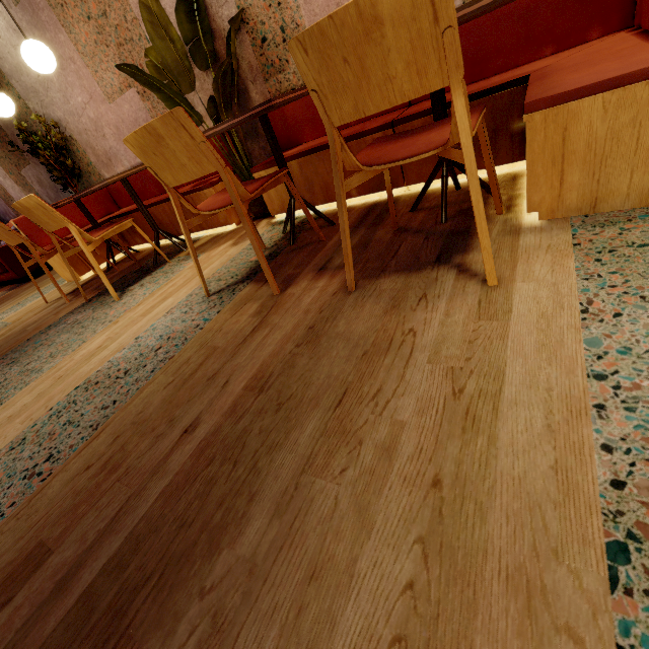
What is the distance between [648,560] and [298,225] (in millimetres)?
2371

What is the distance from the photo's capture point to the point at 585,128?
110 centimetres

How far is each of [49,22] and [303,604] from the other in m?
5.07

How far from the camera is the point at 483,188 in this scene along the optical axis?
1.65 meters

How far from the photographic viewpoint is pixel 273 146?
199cm

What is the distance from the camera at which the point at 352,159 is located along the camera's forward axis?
1199 millimetres

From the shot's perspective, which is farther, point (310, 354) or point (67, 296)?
point (67, 296)

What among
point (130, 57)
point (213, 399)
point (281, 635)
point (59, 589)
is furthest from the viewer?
point (130, 57)

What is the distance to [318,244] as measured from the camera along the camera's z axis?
1996 mm

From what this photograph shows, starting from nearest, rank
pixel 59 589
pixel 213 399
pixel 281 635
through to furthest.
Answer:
1. pixel 281 635
2. pixel 59 589
3. pixel 213 399

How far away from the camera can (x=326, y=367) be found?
3.53ft

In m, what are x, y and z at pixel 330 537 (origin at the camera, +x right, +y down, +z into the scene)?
(0.01, 0.43, 0.66)

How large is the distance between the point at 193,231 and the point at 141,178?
1.17 meters

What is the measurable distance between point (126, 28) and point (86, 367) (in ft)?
10.2

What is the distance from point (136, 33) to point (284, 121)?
5.28 ft

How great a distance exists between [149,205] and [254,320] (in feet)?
9.14

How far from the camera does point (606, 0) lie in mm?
1589

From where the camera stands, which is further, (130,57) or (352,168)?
(130,57)

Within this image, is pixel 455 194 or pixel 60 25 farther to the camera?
pixel 60 25

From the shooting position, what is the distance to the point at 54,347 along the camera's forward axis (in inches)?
86.9

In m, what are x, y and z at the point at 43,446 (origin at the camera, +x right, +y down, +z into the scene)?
(-1.12, 0.49, 1.29)

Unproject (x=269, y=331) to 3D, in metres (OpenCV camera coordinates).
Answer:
(-0.24, 0.03, 1.39)

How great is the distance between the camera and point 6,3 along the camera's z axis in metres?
3.24
